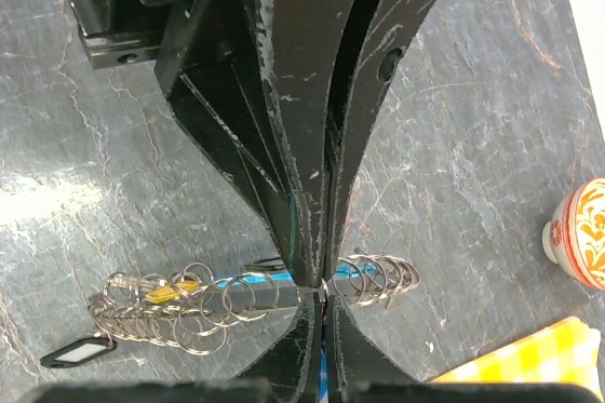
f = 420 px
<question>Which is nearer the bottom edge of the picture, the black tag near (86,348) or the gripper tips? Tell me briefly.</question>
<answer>The black tag near (86,348) is closer to the bottom edge than the gripper tips.</answer>
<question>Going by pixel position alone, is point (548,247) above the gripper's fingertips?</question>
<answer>Yes.</answer>
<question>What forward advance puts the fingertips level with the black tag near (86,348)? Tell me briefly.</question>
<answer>0.034 m from the fingertips.</answer>
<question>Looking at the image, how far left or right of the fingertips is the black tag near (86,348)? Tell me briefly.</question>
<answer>It's 0.141 m to the left.</answer>
